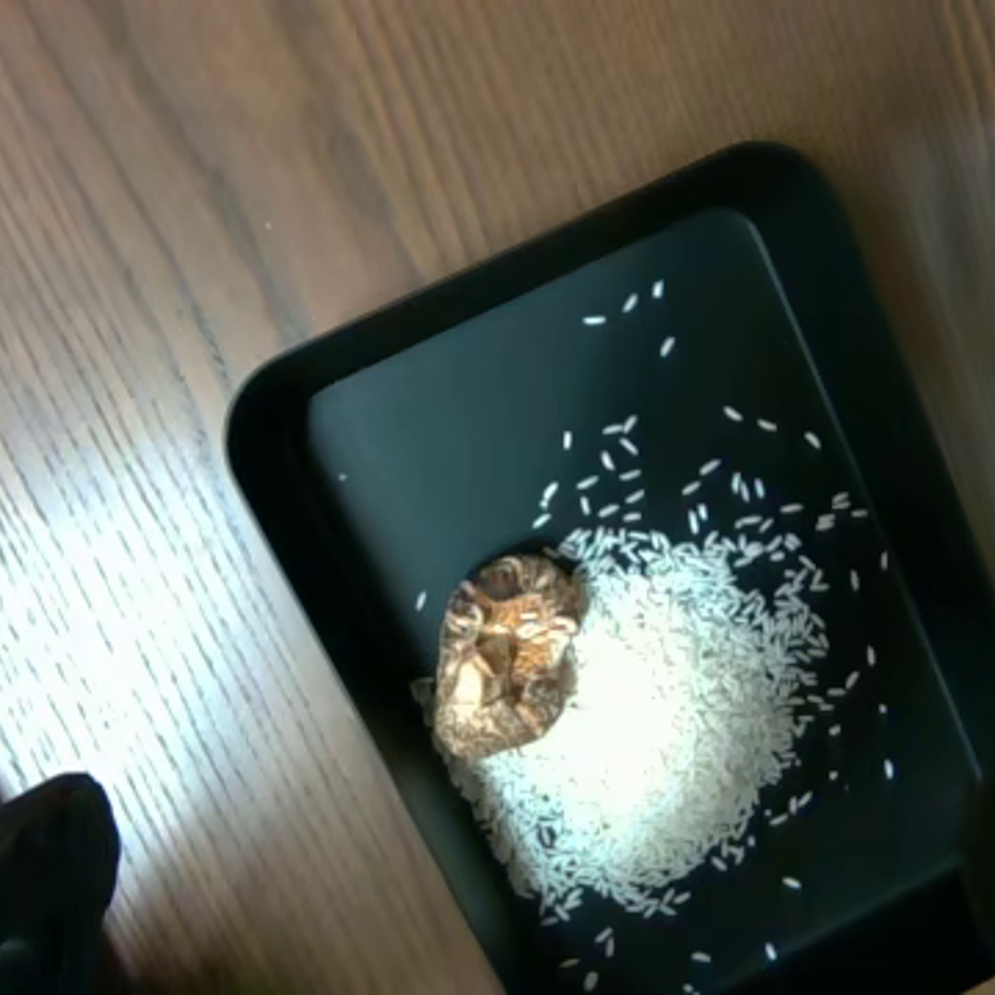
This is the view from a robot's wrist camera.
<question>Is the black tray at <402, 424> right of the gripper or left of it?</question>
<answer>left</answer>
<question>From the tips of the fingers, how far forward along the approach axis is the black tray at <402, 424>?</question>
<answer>195 mm</answer>
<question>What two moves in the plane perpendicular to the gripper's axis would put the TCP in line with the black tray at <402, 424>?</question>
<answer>left: 43 mm; down: 32 mm</answer>
